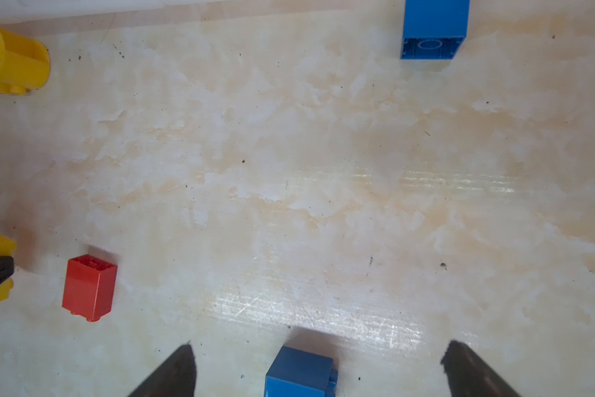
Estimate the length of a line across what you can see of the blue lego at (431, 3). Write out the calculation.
Actual size ≈ 3.1 cm
Opposite edges: (406, 1), (469, 6)
Apparent size = √((469 - 406)² + (6 - 1)²) = 63 px
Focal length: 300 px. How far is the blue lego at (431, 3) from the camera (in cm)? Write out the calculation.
Depth = focal length · actual size / apparent size = 300 · 3.1 / 63 = 14.8 cm
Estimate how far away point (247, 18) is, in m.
0.21
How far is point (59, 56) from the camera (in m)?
0.24
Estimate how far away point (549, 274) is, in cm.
17.9
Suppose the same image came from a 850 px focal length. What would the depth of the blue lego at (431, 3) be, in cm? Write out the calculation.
Depth = focal length · actual size / apparent size = 850 · 3.1 / 63 = 41.8 cm
